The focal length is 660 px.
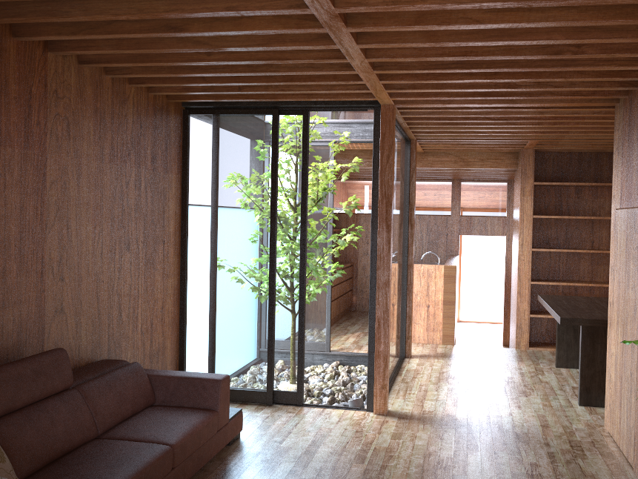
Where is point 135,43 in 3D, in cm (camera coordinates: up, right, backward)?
(101, -94, -344)

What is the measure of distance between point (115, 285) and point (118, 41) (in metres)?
1.57

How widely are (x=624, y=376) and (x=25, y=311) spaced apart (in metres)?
3.54

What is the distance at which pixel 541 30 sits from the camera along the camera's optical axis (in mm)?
2991

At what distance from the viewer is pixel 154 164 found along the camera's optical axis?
475cm

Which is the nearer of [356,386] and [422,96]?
[422,96]

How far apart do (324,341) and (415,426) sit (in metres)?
2.61

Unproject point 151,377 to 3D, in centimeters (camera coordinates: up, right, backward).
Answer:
(-84, -102, -406)

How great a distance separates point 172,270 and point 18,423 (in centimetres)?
221

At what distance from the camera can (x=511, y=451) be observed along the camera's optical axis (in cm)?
411

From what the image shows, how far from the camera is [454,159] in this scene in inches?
314

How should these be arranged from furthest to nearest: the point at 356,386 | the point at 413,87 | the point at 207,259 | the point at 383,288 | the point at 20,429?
the point at 356,386 → the point at 207,259 → the point at 383,288 → the point at 413,87 → the point at 20,429

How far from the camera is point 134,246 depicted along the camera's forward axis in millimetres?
4504

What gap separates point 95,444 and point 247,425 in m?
1.46

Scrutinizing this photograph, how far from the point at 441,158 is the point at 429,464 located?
4.82 metres

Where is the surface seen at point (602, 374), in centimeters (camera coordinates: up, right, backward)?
(-107, 224, -510)

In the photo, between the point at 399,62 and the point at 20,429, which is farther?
the point at 399,62

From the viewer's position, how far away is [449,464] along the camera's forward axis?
3.89 m

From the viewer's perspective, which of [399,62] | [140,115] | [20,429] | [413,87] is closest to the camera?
[20,429]

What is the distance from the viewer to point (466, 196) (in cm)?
1004

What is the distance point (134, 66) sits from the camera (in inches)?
160

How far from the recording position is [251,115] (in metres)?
5.07

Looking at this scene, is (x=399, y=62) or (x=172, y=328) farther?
(x=172, y=328)
